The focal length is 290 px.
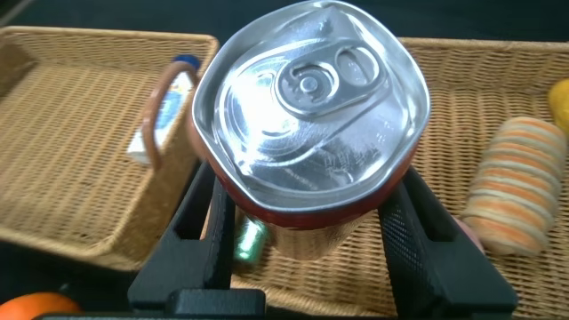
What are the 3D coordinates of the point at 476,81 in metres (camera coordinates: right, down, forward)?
(0.238, -0.101, 0.352)

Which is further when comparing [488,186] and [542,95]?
[542,95]

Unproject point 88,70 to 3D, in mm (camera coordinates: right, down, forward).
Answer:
(-336, -160, 495)

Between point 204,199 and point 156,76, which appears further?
point 156,76

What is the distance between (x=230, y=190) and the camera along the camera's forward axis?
8.8 cm

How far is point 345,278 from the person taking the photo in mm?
271

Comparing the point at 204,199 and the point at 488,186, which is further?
the point at 488,186

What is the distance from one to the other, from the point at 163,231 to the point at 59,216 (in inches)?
5.49

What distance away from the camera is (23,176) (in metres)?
0.387

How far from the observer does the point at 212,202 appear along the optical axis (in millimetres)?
101

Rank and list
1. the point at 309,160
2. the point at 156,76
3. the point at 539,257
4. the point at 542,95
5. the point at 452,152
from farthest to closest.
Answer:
the point at 156,76
the point at 542,95
the point at 452,152
the point at 539,257
the point at 309,160

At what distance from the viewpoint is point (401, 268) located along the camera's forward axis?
98mm

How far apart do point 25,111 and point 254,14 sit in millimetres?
409

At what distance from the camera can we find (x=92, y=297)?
0.971ft

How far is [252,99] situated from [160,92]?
0.205 meters

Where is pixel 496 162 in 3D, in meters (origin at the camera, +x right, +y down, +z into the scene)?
(0.202, -0.001, 0.269)

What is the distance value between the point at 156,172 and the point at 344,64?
244mm

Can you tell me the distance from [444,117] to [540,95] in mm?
118

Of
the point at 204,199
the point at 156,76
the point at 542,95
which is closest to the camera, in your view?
the point at 204,199

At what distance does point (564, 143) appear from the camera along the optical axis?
0.875 feet

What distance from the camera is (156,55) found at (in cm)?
44.0

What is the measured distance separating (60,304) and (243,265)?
16.1 cm

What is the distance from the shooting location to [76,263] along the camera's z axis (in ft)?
1.044
